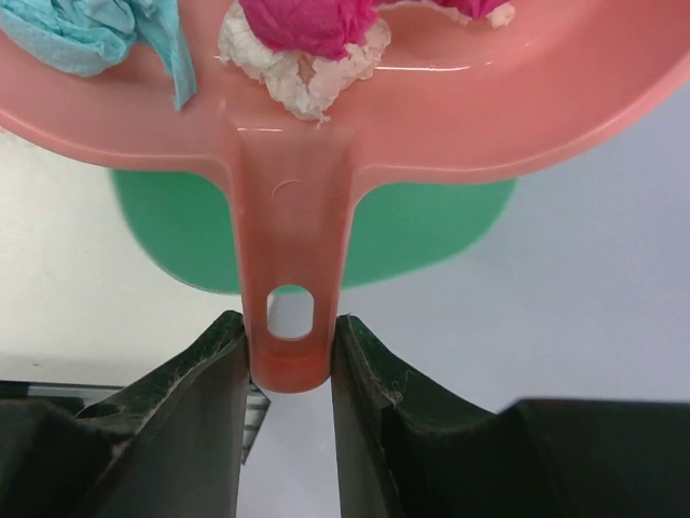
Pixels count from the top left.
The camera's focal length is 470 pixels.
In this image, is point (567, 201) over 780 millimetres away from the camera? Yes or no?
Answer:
no
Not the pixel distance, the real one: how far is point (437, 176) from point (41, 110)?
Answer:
approx. 79 millimetres
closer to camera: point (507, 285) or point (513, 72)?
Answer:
point (513, 72)
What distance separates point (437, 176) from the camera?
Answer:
approx. 104 millimetres
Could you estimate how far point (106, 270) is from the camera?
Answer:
approx. 407 millimetres
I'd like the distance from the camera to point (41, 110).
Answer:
approx. 79 millimetres
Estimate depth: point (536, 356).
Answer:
approx. 332 millimetres
